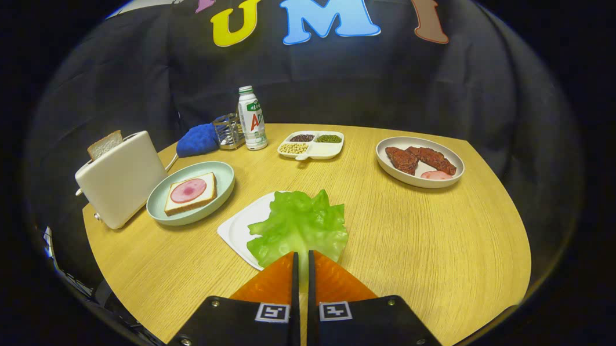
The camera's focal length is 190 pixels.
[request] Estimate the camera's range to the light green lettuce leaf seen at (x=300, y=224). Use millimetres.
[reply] I'd say 177 mm.
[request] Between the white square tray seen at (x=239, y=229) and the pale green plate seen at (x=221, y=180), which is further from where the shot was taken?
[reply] The pale green plate, it's more distant.
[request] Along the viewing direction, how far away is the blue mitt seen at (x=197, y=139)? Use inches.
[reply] Maybe 21.2 in.
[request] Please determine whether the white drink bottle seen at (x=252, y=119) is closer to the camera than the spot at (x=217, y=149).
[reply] yes
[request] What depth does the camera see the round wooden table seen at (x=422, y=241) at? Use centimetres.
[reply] The depth is 21.3 cm.
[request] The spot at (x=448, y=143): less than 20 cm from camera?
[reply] no
